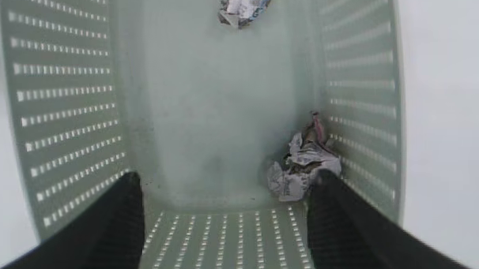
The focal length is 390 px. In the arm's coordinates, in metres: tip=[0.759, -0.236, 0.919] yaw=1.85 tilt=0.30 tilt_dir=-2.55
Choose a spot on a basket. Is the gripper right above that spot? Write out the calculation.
Basket: pixel (59, 84)
Spot straight below the gripper: (238, 114)
Gap right in the image ≈ -0.086 m
Gap up in the image ≈ 0.023 m
Image right, in the arm's axes = (cos(yaw), sin(yaw)) = (cos(1.85), sin(1.85)) = (-0.276, 0.961)
Image up, in the arm's axes = (-sin(yaw), cos(yaw)) = (-0.961, -0.276)
Move = gap right * image right + gap up * image up = -0.086 * (-0.276, 0.961) + 0.023 * (-0.961, -0.276) = (0.002, -0.089) m
Target = tip + move = (0.759, -0.236) + (0.002, -0.089) = (0.761, -0.325) m
Distance to move = sqrt(0.002^2 + (-0.089)^2) = 0.089 m
Lined up (within 0.02 m)? 0.089 >= 0.02, so no
